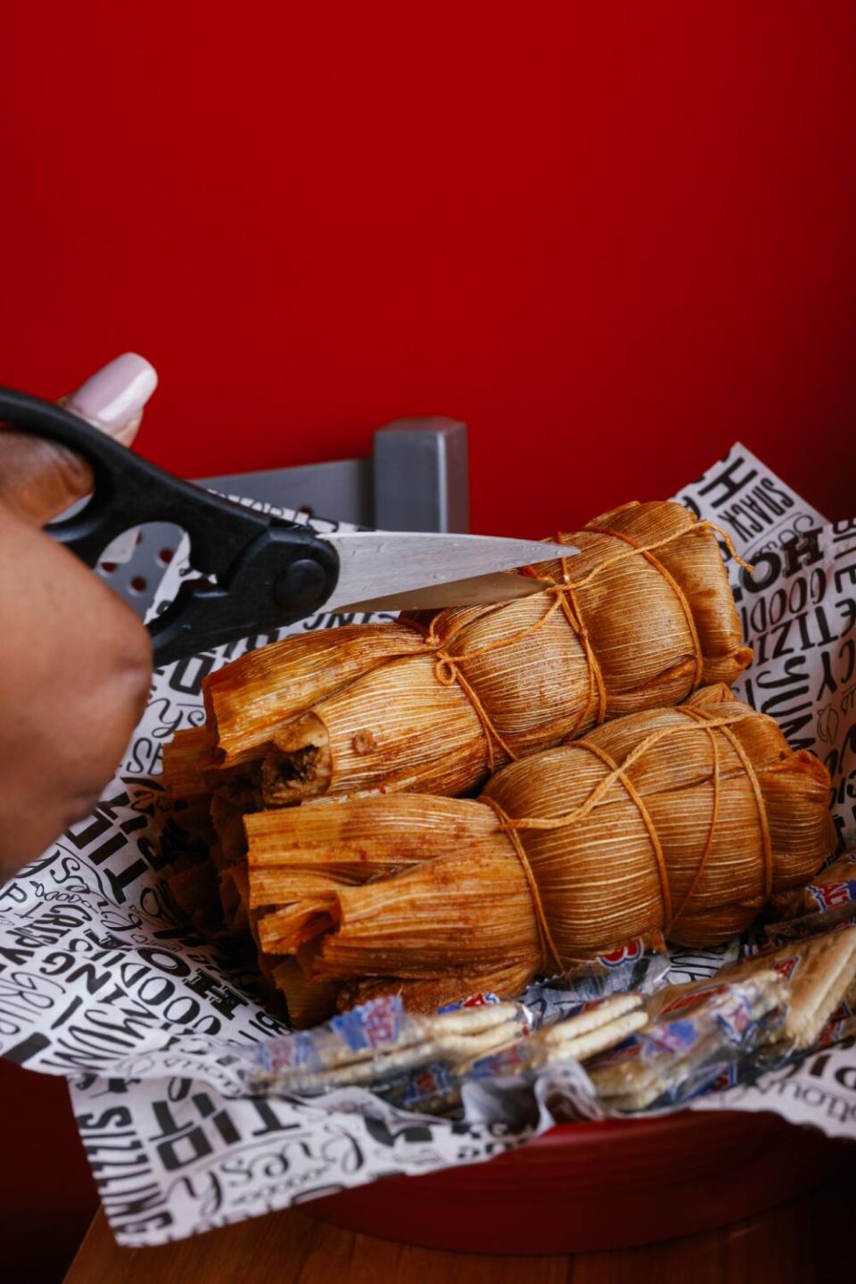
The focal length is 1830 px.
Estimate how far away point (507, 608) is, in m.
0.627
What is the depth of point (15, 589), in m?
0.430
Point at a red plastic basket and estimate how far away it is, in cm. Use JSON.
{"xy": [601, 1184], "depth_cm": 49.3}
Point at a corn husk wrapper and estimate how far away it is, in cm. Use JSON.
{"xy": [548, 857], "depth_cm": 57.9}
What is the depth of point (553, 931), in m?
0.583
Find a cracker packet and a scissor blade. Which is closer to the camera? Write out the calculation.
Cracker packet: pixel (382, 1044), depth: about 50.6 cm
Scissor blade: pixel (426, 567), depth: about 57.6 cm
Comparison: 50.6 < 57.6
Answer: cracker packet
